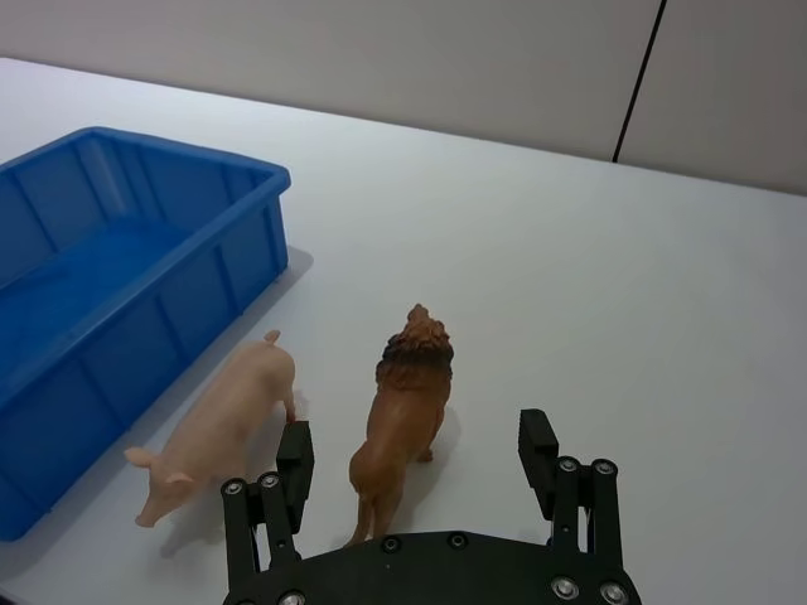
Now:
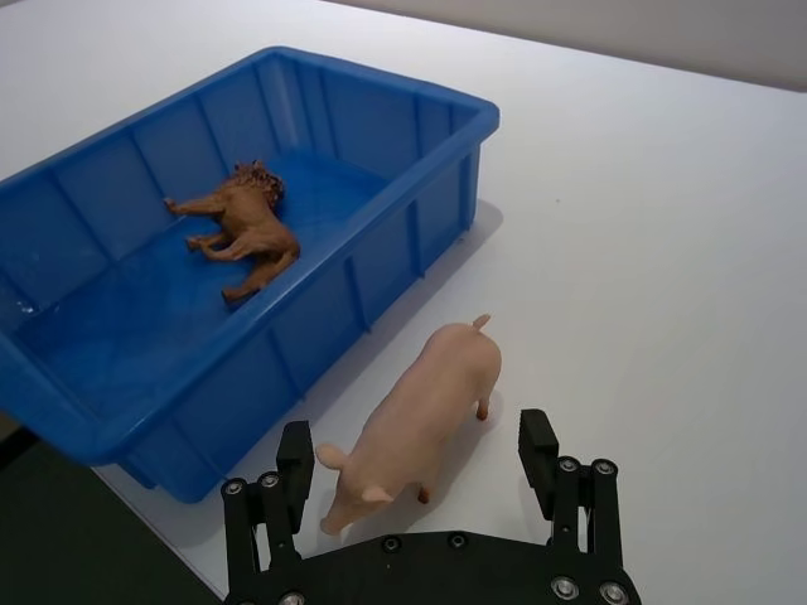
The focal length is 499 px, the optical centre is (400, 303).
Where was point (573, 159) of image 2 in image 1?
[373, 209]
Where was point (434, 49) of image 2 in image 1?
[258, 125]
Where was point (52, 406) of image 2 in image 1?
out of view
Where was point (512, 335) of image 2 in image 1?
[318, 353]
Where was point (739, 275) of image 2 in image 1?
[495, 286]
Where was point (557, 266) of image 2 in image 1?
[358, 294]
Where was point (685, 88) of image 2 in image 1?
[462, 150]
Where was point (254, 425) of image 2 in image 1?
[76, 457]
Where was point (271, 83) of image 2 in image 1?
[92, 159]
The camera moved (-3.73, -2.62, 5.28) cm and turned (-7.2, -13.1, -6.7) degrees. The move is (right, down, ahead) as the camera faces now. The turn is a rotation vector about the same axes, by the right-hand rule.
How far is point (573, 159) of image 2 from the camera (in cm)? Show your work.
Match in image 1: (373, 209)
Lens distortion: small
With the camera's turn undone = (373, 209) rotated by (7.2, 13.1, 6.7) degrees = (505, 144)
Shift in x = 505 - 573 = -68 px
Pixels from centre = 505 - 400 = 105 px
Depth = (focal length × move right - pixels from centre × move ahead) / shift = (499 × (-3.73) - 105 × 5.28) / (-68) = (-1861.27 - 554.4) / (-68) = -2415.67 / (-68) = 35.5 cm
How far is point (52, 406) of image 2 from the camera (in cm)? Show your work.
Match in image 1: out of view, so can't triangulate
Depth ≈ 15.7 cm
